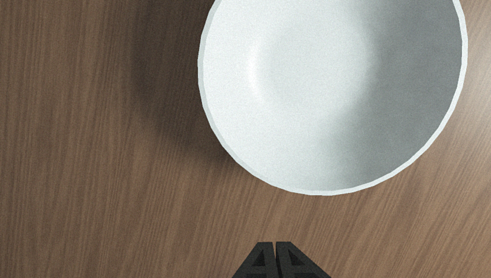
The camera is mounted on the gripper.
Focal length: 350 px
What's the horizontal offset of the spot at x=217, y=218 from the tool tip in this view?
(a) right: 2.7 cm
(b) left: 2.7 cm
(b)
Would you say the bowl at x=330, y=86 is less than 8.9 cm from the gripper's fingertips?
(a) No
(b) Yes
(a)
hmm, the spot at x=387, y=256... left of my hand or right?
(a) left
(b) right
(b)
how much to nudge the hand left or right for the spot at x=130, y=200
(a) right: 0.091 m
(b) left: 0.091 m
(b)
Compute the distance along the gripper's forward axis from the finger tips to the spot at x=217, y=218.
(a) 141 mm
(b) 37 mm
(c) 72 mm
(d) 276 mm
(a)
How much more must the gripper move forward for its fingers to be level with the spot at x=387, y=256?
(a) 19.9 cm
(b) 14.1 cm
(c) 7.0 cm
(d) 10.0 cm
(b)
